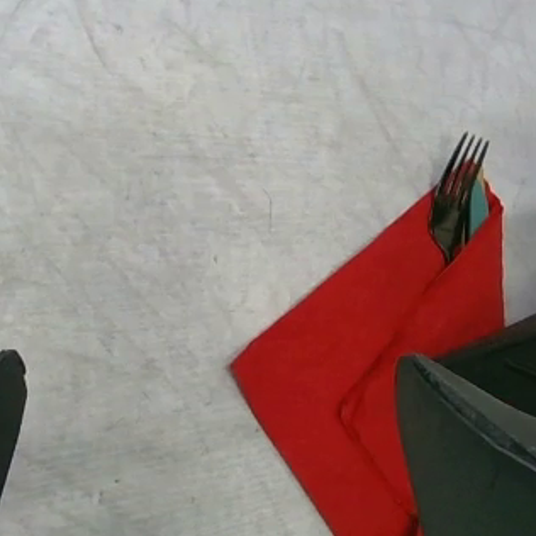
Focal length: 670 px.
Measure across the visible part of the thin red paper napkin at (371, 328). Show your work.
Physical size ≈ 15.5 cm
Edges: (317, 509), (407, 210)
Size in the image = √((407 − 317)² + (509 − 210)²) = 312 px
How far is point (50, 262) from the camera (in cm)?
25.3
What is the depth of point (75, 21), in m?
0.276
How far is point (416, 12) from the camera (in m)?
0.378
